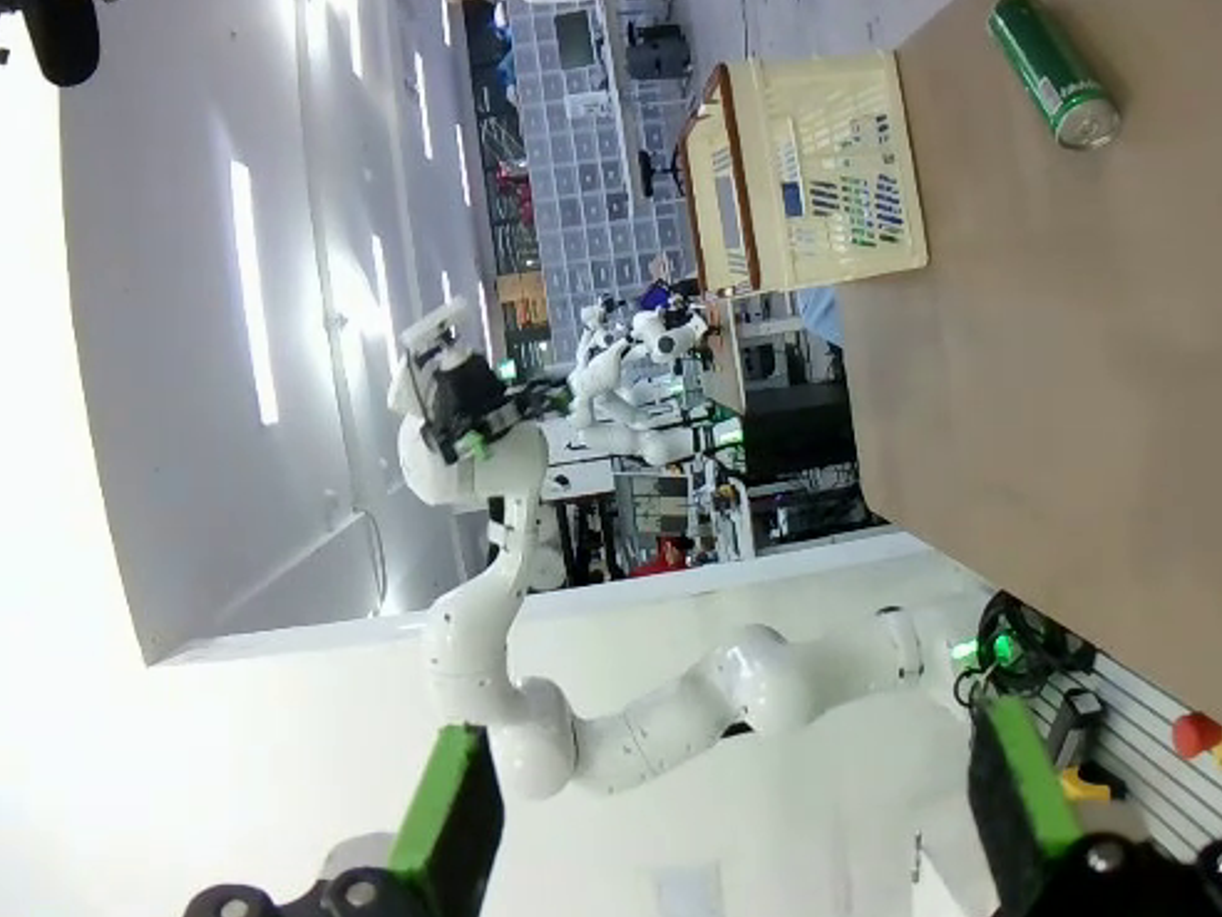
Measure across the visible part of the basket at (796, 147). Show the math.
Physical size ≈ 24.2 cm
Edge pixels: (782, 62), (816, 284)
Apparent size = √((816 − 782)² + (284 − 62)²) = 225 px
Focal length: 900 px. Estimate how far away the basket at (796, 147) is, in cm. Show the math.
Depth = focal length × physical size ÷ apparent size = 900 × 24.2 ÷ 225 = 96.8 cm
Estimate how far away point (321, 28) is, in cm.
448.5
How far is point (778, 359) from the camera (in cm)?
409.1
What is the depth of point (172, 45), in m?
2.692
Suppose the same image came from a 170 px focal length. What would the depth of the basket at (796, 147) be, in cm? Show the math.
Depth = focal length × physical size ÷ apparent size = 170 × 24.2 ÷ 225 = 18.3 cm
